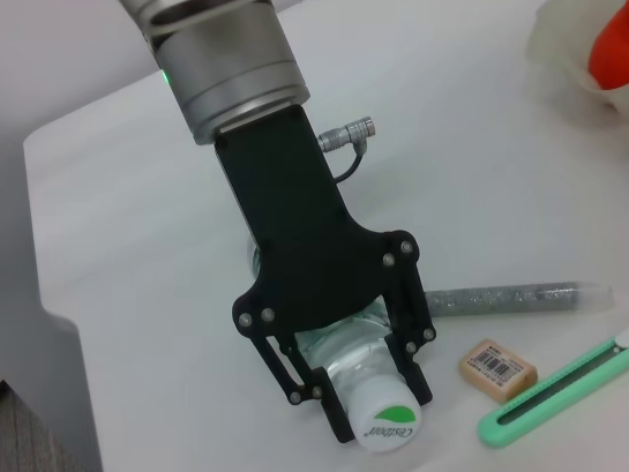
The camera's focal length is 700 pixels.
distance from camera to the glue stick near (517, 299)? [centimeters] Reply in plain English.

Approximately 37.4 centimetres.

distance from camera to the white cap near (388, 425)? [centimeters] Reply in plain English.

Approximately 30.4 centimetres.

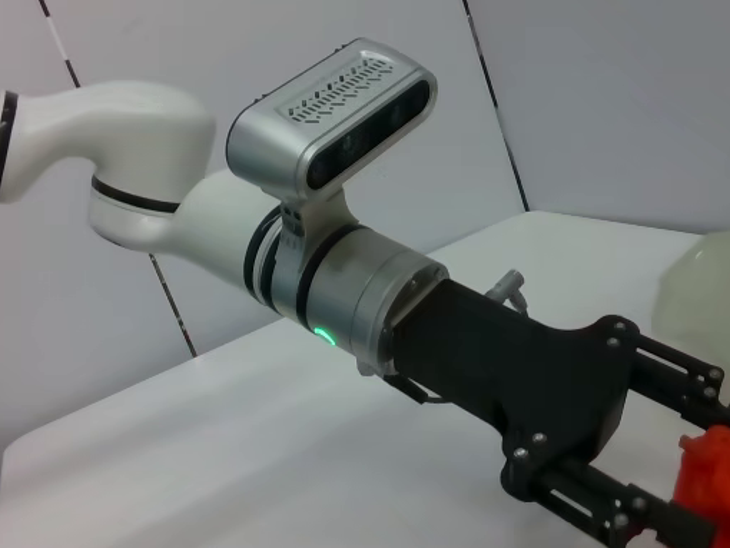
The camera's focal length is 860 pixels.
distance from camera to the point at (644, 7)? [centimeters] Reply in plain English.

Approximately 68.8 centimetres.

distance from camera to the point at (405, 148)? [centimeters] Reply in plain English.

Approximately 93.4 centimetres.

